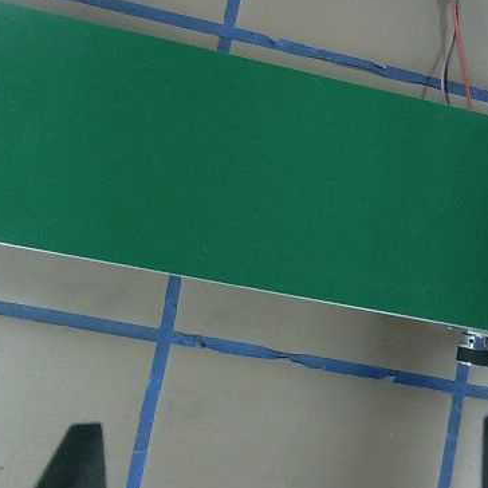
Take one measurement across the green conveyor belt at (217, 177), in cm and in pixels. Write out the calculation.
Actual size ≈ 14.6 cm
Edges: (197, 277), (242, 59)
Size in pixels = sqrt((242 - 197)^2 + (277 - 59)^2) = 223 px
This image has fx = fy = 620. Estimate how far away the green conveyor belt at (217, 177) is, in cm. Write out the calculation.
Distance = focal length * actual size / size in pixels = 620 * 14.6 / 223 = 40.6 cm
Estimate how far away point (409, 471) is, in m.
0.489
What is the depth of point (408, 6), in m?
0.509
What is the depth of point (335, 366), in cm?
48.3
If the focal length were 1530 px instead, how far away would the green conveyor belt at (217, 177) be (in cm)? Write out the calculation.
Distance = focal length * actual size / size in pixels = 1530 * 14.6 / 223 = 100.2 cm
